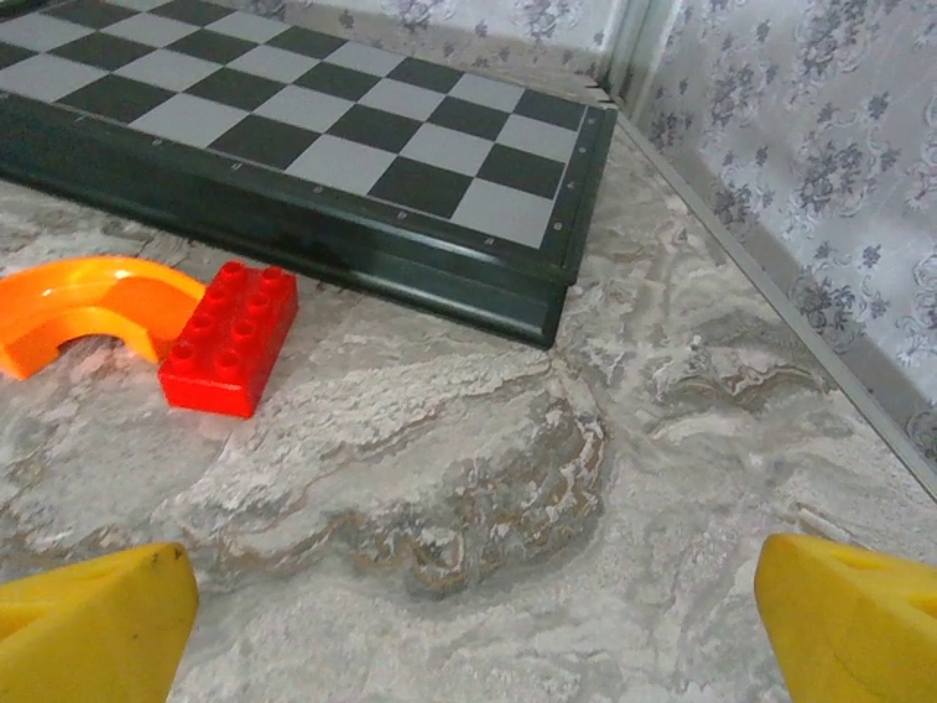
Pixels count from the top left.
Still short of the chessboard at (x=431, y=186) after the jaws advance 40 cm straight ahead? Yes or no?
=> no
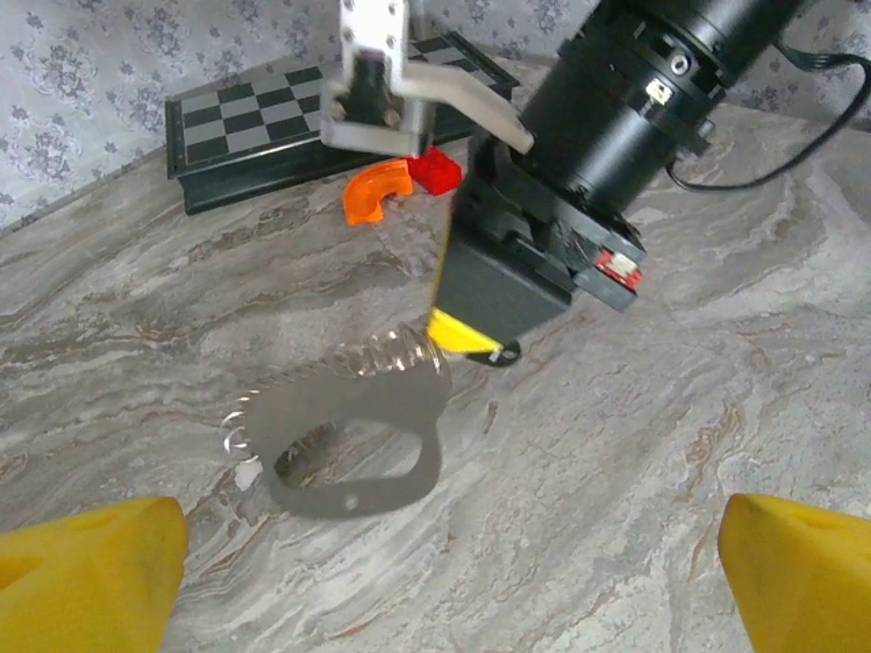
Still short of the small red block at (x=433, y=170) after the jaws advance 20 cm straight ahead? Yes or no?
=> yes
